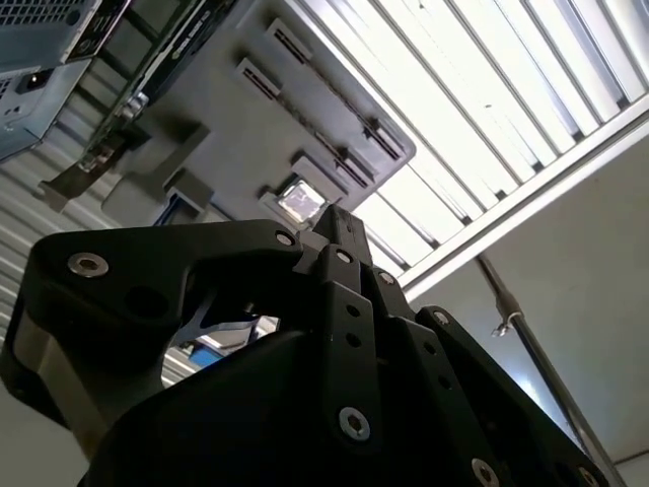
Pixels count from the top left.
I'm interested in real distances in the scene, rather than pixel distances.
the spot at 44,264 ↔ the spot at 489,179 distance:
37.4 cm.
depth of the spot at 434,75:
32.6 cm.
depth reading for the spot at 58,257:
7.0 cm.
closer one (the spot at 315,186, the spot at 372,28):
The spot at 372,28.
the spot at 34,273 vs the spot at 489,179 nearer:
The spot at 34,273.
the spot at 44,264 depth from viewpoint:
6.7 cm.
